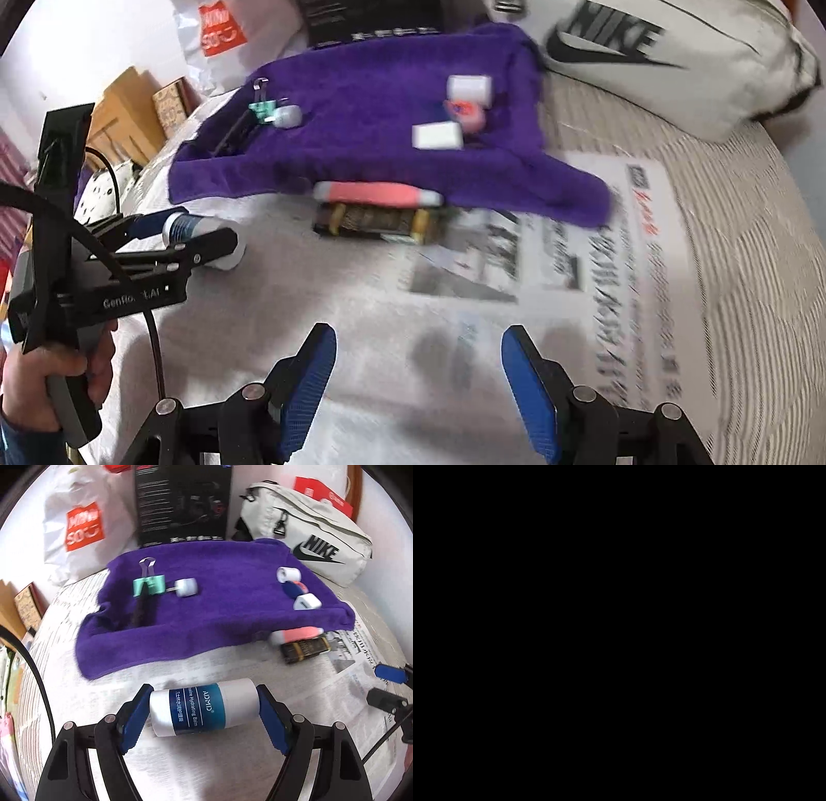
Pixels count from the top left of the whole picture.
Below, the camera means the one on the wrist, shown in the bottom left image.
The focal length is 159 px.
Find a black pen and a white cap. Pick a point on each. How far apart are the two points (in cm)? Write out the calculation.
Black pen: at (140, 610), depth ≈ 15.9 cm
White cap: at (186, 588), depth ≈ 18.8 cm
Difference across the image ≈ 5.7 cm
Depth difference = 18.8 − 15.9 = 2.9 cm
Total distance = √(difference across the image² + depth difference²) = √(5.7² + 2.9²) = 6.4 cm
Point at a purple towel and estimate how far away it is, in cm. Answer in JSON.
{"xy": [219, 610], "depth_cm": 19.0}
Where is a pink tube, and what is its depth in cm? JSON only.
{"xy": [297, 634], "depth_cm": 16.1}
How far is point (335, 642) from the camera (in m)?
0.175
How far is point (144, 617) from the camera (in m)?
0.167
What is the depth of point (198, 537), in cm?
31.9
